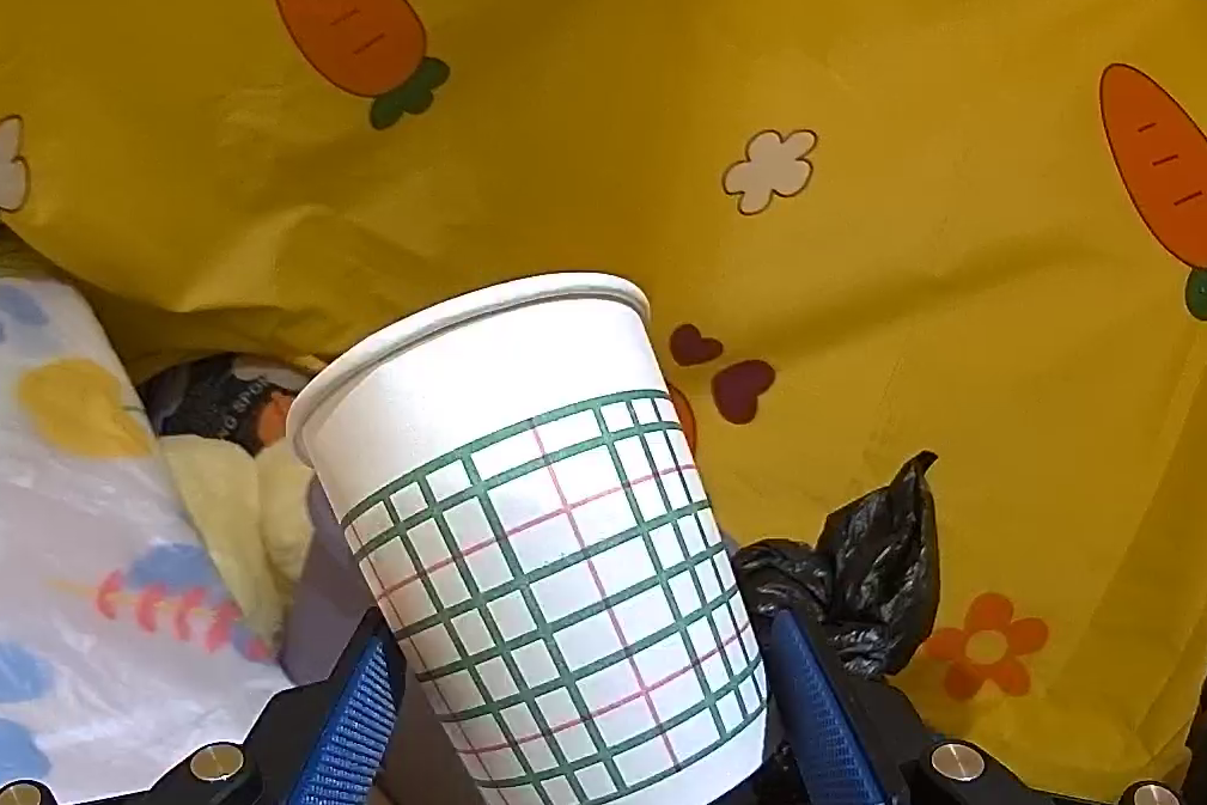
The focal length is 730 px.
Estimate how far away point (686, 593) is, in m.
0.099
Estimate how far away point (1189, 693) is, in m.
0.315
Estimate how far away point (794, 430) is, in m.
0.487
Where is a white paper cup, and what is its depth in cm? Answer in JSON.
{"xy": [500, 455], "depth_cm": 9.3}
